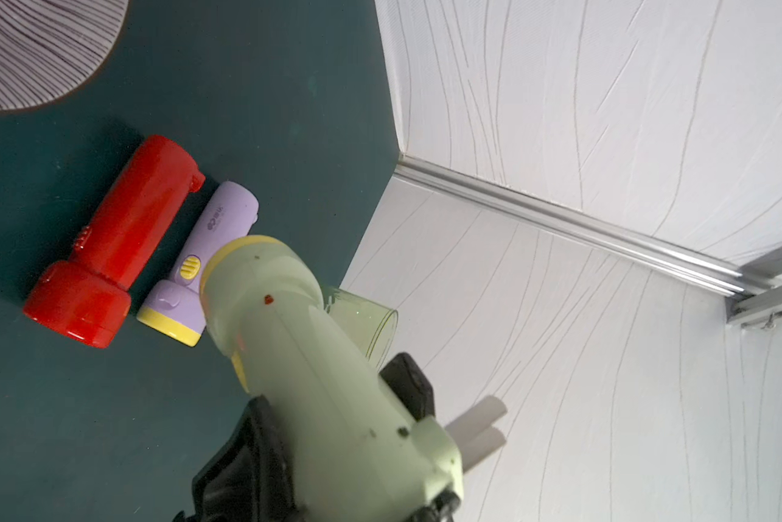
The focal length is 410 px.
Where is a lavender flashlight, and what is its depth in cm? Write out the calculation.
Pixel: (170, 312)
Opposite edges: (164, 333), (238, 184)
Size in the image = sqrt((238 - 164)^2 + (333 - 184)^2) = 166 px
Physical size: about 11.8 cm
Distance from the camera = focal length * physical size / size in the image = 410 * 11.8 / 166 = 29.1 cm
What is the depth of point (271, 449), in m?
0.098
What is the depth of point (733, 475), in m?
0.553
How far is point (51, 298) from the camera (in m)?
0.215
